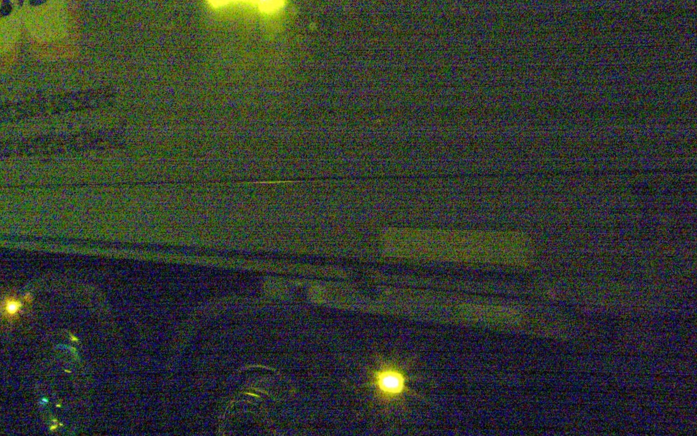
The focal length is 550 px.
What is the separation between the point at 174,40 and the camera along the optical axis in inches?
92.8

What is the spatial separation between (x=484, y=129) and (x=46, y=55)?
8.14 feet

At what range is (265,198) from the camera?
82.8 inches

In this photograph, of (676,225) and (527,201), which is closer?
(676,225)

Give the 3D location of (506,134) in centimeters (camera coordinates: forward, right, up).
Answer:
(147, 43, 22)

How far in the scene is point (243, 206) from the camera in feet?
7.10

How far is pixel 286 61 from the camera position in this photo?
2006 mm

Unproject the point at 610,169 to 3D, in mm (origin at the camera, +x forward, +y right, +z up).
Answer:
(1315, 639, 113)

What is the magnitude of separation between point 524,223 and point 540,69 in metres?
0.39

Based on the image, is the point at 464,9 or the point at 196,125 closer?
the point at 464,9

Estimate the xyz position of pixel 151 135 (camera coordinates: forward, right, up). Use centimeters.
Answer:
(247, -86, 35)

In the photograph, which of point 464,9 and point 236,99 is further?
point 236,99

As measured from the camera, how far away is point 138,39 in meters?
2.48

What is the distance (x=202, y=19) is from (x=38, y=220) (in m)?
1.49

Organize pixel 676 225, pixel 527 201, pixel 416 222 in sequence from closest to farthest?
pixel 676 225, pixel 527 201, pixel 416 222

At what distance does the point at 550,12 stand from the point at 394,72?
0.58m

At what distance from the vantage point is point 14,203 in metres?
3.12

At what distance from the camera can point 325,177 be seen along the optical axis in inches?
74.7

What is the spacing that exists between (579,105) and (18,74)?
2.97 m

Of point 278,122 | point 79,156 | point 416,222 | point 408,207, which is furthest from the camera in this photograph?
point 79,156

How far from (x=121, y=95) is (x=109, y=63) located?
0.51 feet

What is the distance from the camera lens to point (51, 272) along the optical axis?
401cm

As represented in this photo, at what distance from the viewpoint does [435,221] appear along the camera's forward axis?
171cm
